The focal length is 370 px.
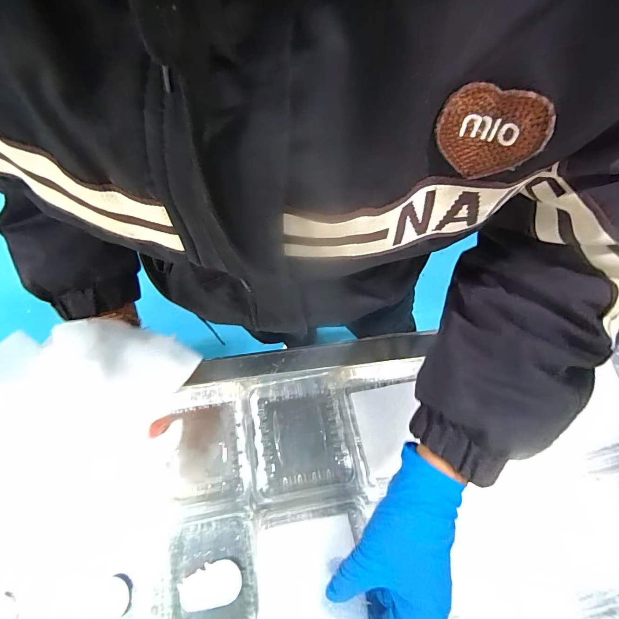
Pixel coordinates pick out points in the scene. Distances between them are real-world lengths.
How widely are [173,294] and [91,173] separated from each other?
20.7cm

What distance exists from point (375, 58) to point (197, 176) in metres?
0.074

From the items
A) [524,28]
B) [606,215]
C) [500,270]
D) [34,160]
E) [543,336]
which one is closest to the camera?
[524,28]

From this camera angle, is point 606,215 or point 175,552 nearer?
point 606,215

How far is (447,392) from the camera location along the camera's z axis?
26.3 centimetres

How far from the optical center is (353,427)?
0.424 meters

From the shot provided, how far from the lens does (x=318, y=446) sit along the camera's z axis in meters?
0.434

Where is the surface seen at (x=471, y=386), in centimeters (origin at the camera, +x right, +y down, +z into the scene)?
(11.0, 5.2, 25.6)

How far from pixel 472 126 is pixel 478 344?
0.165 meters

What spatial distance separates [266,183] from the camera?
14.7cm

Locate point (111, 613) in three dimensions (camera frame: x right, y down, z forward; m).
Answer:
(-0.205, 0.313, 0.388)

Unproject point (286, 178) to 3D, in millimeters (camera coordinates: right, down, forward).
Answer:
(-9, -53, 148)

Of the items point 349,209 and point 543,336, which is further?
point 543,336

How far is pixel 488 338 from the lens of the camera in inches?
10.51

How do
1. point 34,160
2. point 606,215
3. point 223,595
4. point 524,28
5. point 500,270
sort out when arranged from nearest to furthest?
1. point 524,28
2. point 34,160
3. point 606,215
4. point 500,270
5. point 223,595

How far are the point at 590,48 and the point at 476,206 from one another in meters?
0.068

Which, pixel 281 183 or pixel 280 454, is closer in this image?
pixel 281 183

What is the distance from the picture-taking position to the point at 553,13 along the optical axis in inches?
4.70

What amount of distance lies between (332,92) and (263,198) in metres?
0.047

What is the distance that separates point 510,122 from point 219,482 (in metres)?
0.426

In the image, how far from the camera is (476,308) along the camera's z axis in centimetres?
28.1

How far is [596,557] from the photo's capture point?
1.292ft

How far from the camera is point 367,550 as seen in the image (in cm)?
26.7
